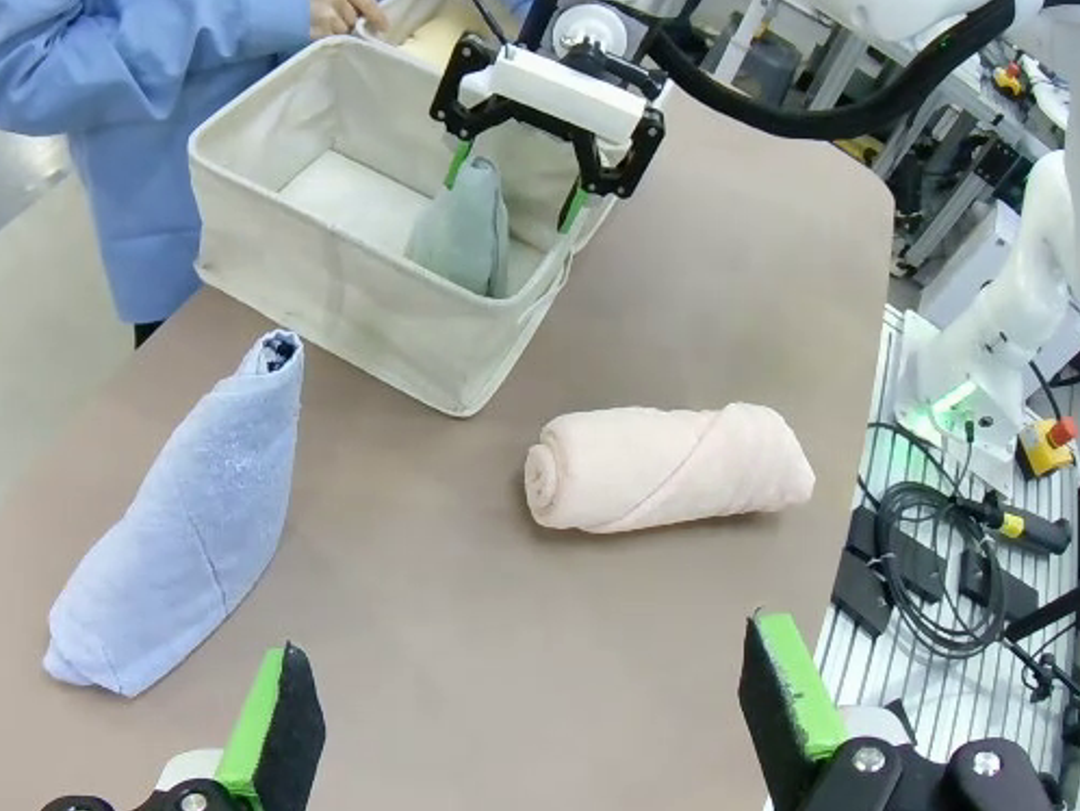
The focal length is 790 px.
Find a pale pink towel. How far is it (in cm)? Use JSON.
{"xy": [610, 469], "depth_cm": 54.1}
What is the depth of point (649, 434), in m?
0.56
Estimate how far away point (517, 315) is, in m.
0.54
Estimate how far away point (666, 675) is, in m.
0.55
